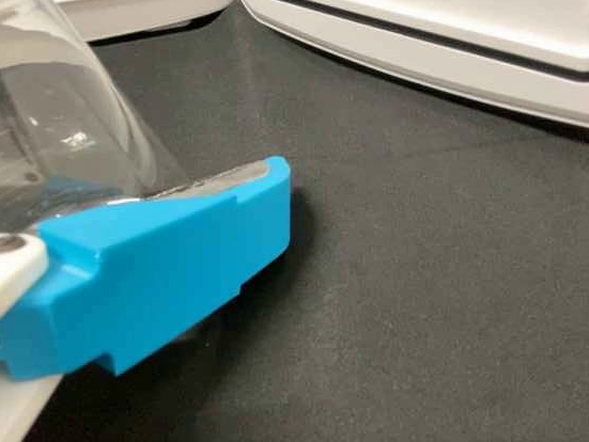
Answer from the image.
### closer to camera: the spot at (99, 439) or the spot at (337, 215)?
the spot at (99, 439)

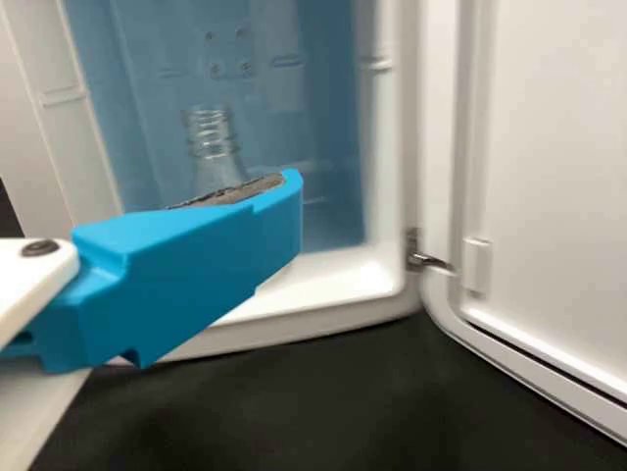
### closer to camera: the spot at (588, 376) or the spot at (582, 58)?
the spot at (582, 58)

